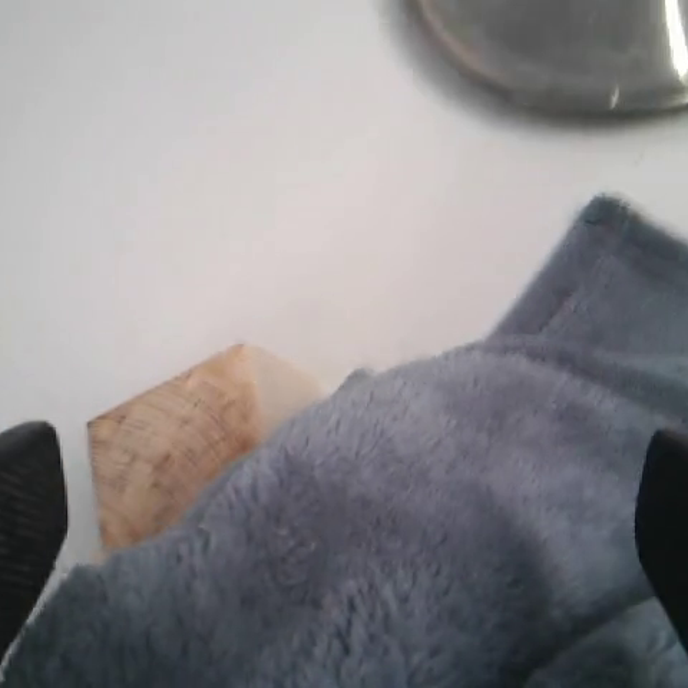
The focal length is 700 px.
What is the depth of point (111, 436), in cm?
29.6
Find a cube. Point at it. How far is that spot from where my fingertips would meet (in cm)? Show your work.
Where the fingertips would meet: pixel (352, 512), depth ≈ 12.0 cm
Cube: pixel (166, 437), depth ≈ 28.6 cm
Ahead = object depth − fingertip depth = 28.6 − 12.0 = 16.6 cm
Right of the fingertips ≈ -7.3 cm
Down from the fingertips ≈ 1.6 cm
Distance = √(ahead² + right² + down²) = √(16.6² + (-7.3)² + 1.6²) = 18.2 cm
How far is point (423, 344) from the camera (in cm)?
34.2
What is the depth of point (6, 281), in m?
0.458
